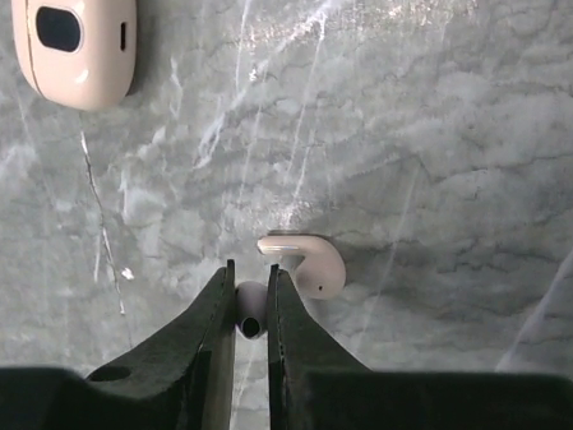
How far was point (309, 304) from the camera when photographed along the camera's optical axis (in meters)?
0.17

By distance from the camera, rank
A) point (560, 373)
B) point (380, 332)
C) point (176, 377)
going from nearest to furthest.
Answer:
point (176, 377)
point (560, 373)
point (380, 332)

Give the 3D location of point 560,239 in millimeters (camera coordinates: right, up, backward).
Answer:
(67, -6, -124)

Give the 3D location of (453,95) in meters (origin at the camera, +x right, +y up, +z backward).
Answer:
(0.042, 0.030, -0.126)

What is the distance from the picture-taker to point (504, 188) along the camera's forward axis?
0.13m

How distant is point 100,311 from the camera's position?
8.96 inches

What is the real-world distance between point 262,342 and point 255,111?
0.09 meters

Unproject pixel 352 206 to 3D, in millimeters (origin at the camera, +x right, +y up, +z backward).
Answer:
(19, 3, -149)

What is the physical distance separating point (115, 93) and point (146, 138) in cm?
2.1

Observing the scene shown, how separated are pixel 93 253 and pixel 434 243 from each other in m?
0.15

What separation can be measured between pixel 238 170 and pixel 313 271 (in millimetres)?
41

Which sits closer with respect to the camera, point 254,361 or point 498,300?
point 254,361

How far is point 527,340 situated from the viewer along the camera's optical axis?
13.6 centimetres

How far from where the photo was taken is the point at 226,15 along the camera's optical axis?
0.15 metres

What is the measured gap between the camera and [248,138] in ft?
0.52

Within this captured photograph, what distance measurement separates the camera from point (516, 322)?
0.14m

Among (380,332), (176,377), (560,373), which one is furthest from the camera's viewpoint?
(380,332)

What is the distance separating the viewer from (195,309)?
106mm

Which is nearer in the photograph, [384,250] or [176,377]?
[176,377]

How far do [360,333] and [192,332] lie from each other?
0.268 ft

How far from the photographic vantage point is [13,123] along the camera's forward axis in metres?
0.22

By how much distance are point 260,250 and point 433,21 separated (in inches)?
3.44

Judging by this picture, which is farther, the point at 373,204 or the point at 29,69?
the point at 29,69
